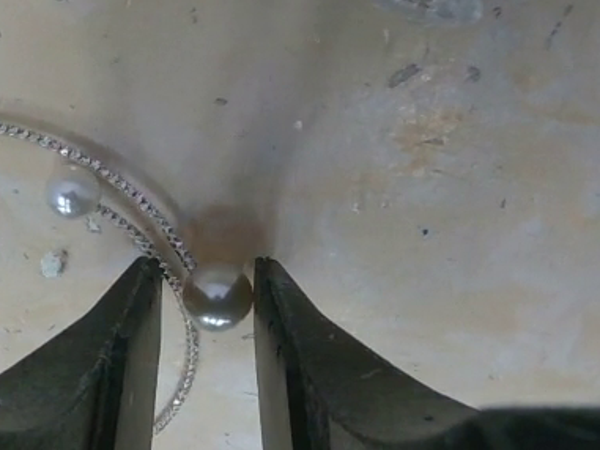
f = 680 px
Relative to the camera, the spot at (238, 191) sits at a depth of 143 mm.
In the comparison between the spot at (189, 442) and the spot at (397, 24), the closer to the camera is the spot at (397, 24).
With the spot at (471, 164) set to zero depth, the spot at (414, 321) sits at 22 mm.
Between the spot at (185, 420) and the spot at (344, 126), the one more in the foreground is the spot at (344, 126).
